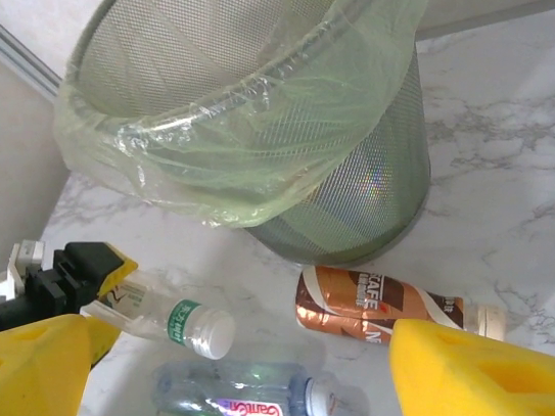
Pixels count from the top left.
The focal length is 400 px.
Which way is the white cap at column 321, row 389 from the gripper, left or right?
1. left
2. right
2.
Checking: how far is the brown bottle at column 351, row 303 from my camera right now?
1. 17 cm
2. 9 cm
3. 34 cm
3.
Along the approach axis only, how far from the fingertips to the white cap at column 321, row 389?
1. 16 cm
2. 8 cm
1.
Is the brown bottle rightward of where the gripper currently is?
1. No
2. Yes
2.
For the gripper to line up with the white cap at column 321, row 389, what vertical move in the gripper's own frame is needed?
1. 22 cm up
2. 22 cm down
2.
